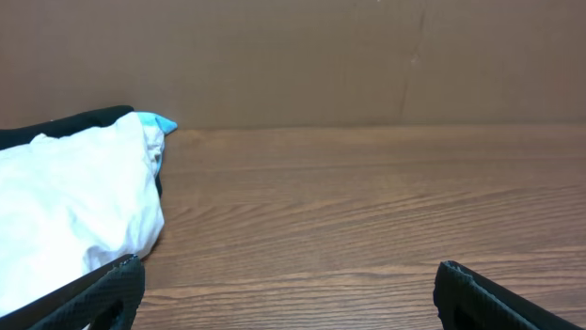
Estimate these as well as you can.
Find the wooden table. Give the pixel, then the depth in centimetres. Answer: (x=367, y=211), 40.5 cm
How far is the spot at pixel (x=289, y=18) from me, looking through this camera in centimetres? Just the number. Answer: 53.4
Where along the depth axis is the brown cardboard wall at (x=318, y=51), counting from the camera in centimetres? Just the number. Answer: 57.3
